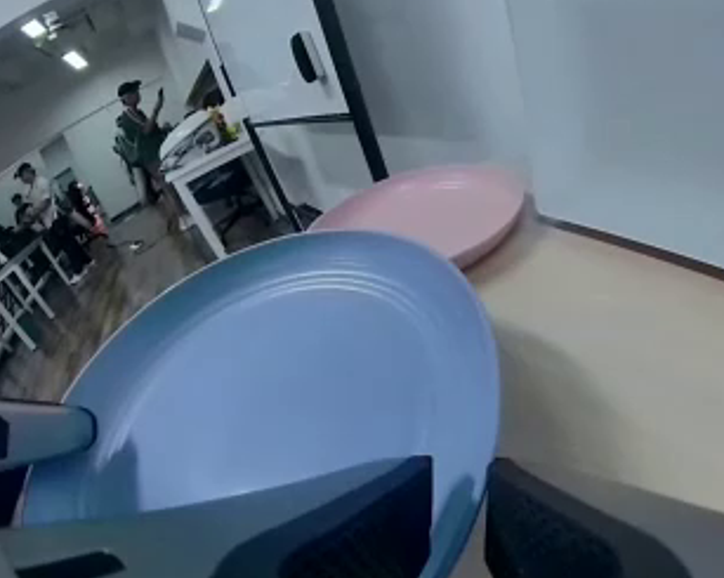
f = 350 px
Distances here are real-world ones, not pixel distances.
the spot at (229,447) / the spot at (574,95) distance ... 0.318 metres.
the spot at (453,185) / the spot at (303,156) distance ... 1.999 metres.
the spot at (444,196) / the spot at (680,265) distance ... 0.282 metres.
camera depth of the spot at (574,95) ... 0.212 metres.
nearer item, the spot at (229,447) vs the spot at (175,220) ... The spot at (229,447).
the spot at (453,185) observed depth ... 0.431 metres.
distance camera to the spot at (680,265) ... 0.209 metres.
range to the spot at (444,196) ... 0.428 metres.
